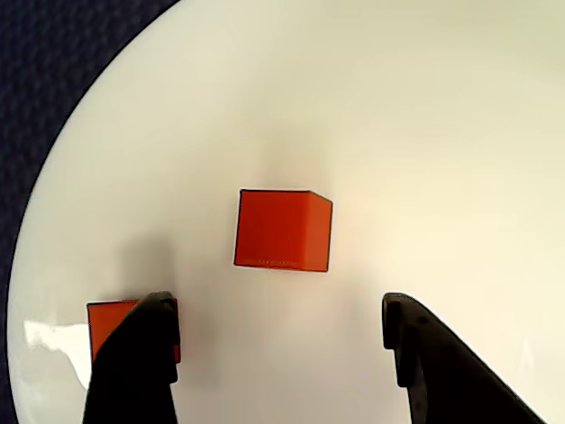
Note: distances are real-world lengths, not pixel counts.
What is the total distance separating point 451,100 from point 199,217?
8.4cm

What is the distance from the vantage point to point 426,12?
139mm

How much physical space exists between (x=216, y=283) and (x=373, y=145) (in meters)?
0.062

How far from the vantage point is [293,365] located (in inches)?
5.35

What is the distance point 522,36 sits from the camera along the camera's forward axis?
0.127 meters

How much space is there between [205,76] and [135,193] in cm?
4.6

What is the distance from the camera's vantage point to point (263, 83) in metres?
0.153

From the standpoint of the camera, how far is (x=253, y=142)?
0.151 m

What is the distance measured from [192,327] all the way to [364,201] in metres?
0.065

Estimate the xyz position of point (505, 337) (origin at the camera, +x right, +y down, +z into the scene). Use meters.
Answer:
(0.059, 0.034, 0.117)

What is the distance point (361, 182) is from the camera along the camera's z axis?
137 mm

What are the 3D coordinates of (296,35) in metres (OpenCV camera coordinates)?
(0.004, -0.057, 0.152)

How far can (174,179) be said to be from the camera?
0.158 metres

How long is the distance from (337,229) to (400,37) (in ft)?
0.203

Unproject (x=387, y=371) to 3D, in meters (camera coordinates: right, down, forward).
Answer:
(0.028, 0.044, 0.127)

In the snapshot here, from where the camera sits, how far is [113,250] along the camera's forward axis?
0.533 ft

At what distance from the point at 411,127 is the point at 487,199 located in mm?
30

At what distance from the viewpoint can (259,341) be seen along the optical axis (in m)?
0.141
